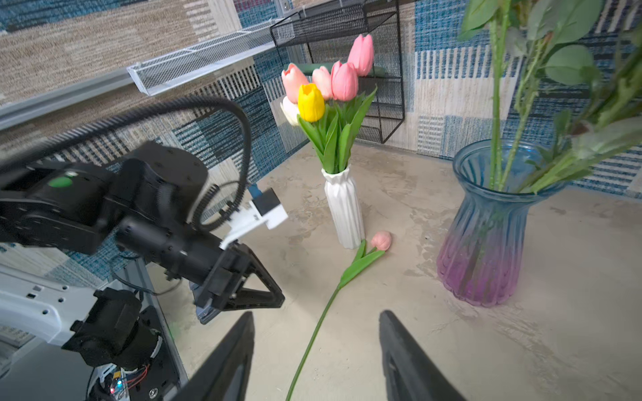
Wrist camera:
Input: Please find the distance between the yellow tulip located at (311,98) and the gripper's fingertips.
A) 246 millimetres
B) 140 millimetres
Output: A) 246 millimetres
Input: Tell the distance of the fingers tips to the bloom located at (344,74).
A) 559 millimetres
B) 274 millimetres
C) 134 millimetres
Output: B) 274 millimetres
Input: How should the jaws travel relative to themselves to get to the pink tulip located at (362,52)?
A) 56 millimetres right, 116 millimetres down and 283 millimetres forward
B) 56 millimetres right, 116 millimetres up and 283 millimetres forward
C) 56 millimetres left, 116 millimetres down and 283 millimetres forward
D) 56 millimetres left, 116 millimetres up and 283 millimetres forward
Output: B) 56 millimetres right, 116 millimetres up and 283 millimetres forward
Input: Would the hand remain short of the white vase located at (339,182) following a 560 millimetres forward move along its axis?
A) No
B) Yes
Output: A) No
Input: Which way is the white vase from the fingertips, left or right, and how far?
A) 36 millimetres right
B) 36 millimetres left
Output: A) 36 millimetres right
